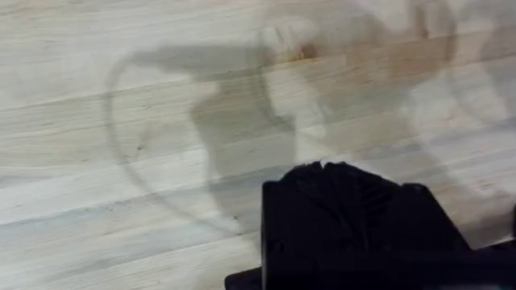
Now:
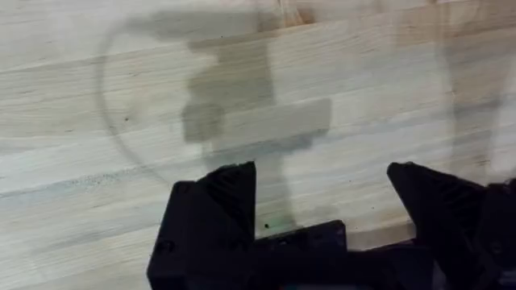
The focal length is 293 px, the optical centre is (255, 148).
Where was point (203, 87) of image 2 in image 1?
[212, 117]
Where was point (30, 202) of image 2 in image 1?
[44, 230]
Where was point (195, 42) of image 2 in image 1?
[204, 75]
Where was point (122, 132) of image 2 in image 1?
[136, 161]
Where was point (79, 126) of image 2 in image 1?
[94, 156]
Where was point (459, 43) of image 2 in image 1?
[453, 73]
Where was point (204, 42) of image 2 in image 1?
[213, 76]
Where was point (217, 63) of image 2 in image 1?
[224, 94]
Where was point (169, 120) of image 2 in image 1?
[180, 149]
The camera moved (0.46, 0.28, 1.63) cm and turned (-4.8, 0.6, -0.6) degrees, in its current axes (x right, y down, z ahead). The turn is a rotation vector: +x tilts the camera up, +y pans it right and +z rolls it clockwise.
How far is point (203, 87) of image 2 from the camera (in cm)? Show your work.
Match in image 1: (212, 117)
Lens distortion: small
With the camera's turn undone = (212, 117) rotated by (4.8, -0.6, 0.6) degrees = (209, 91)
Disparity in x = 209 - 203 = 6 px, too small to triangulate
Depth by eye ≈ 36.4 cm
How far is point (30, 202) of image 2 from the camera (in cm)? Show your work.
Match in image 1: (44, 230)
Lens distortion: small
With the camera's turn undone = (44, 230) rotated by (4.8, -0.6, 0.6) degrees = (43, 202)
Disparity in x = 43 - 30 = 13 px
Pixels from centre = 43 - 255 = -212 px
Depth = (focal length * move right - pixels from centre * move ahead) / disparity = (293 * 0.46 - (-212) * 1.63) / 13 = (134.78 - (-345.56)) / 13 = 480.34 / 13 = 36.9 cm
